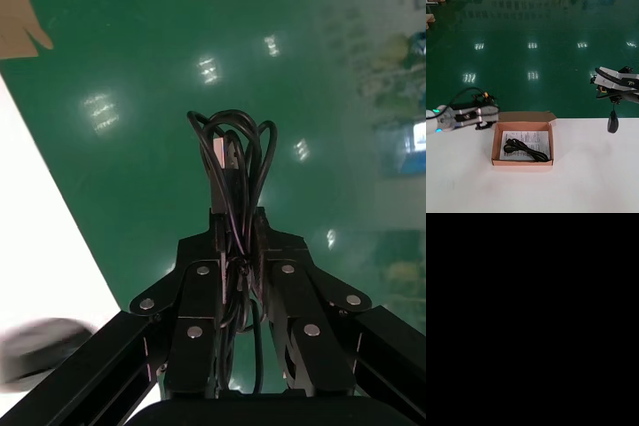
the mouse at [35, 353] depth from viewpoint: 38.7 cm.
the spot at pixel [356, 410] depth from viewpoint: 6.6 cm.
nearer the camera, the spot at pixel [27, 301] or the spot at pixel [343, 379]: The spot at pixel [343, 379].
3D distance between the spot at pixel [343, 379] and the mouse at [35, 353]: 38.8 cm.
